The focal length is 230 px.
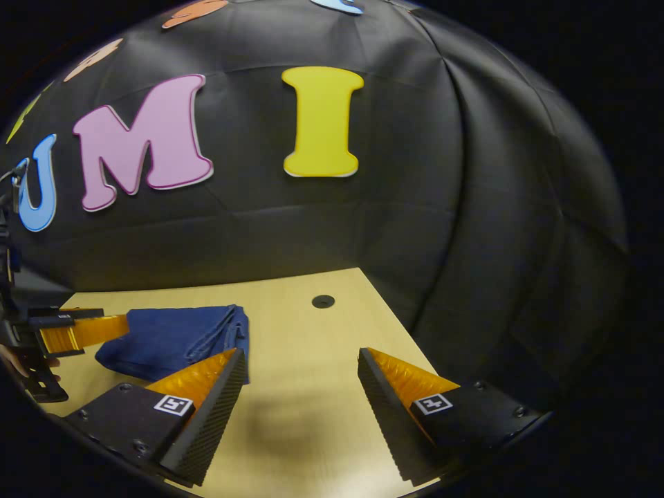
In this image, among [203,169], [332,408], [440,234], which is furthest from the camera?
[440,234]

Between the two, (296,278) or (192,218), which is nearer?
(192,218)

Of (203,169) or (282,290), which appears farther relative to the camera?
(282,290)

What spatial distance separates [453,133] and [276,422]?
2.487ft

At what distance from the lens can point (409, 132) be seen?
43.7 cm

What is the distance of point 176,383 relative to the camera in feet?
0.235

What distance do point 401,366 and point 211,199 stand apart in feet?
1.534

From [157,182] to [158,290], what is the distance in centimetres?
37.7

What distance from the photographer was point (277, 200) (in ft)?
1.509

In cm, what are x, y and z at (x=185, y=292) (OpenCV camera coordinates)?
(-40.2, 13.9, 50.3)

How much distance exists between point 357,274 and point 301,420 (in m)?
0.454

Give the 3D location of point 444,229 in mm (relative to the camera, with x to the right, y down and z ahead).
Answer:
(297, -59, 526)

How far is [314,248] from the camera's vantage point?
0.566 meters

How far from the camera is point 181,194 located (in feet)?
1.240

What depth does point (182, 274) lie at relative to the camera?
49.6 centimetres

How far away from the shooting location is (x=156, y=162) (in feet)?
1.047

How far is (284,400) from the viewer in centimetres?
26.4

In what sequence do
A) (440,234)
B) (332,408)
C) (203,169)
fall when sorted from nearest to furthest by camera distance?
1. (332,408)
2. (203,169)
3. (440,234)

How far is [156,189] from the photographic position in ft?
1.146

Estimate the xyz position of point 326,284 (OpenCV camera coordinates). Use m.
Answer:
(-0.014, 0.106, 0.576)

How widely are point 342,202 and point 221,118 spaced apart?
34.3cm

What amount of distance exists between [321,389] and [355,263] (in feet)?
1.348
